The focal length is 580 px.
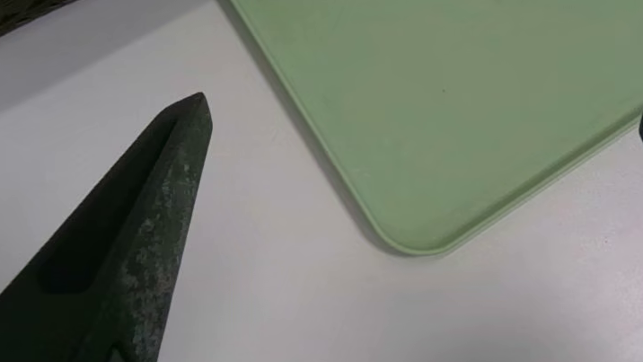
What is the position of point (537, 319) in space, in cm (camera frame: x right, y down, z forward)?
(13.1, 8.3, 34.4)

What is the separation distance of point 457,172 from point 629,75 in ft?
0.455

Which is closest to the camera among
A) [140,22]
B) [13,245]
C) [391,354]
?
[391,354]

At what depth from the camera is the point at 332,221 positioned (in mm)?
362

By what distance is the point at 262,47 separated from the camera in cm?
37.9

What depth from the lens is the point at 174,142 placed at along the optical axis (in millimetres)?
106

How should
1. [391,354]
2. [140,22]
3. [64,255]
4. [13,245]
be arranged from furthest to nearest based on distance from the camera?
[140,22] > [13,245] > [391,354] > [64,255]

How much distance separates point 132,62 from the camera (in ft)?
1.280

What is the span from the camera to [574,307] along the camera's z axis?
0.344 m

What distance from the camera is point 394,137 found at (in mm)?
368

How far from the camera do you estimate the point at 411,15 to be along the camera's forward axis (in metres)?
0.384

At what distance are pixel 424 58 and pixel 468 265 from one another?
0.449 ft

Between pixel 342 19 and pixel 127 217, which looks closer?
pixel 127 217

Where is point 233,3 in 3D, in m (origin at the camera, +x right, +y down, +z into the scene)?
(-0.057, -0.118, 0.384)

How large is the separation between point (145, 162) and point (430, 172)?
0.280m

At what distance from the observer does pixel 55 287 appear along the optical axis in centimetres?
7.9

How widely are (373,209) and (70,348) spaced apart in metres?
0.296

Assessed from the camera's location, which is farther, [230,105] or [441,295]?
[230,105]

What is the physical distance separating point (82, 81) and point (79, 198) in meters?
0.077

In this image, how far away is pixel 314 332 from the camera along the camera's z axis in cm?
35.0

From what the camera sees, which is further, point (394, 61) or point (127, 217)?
point (394, 61)

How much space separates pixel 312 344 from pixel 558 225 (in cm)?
16.7

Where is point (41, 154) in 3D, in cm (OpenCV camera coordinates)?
(-17.3, -1.7, 38.1)
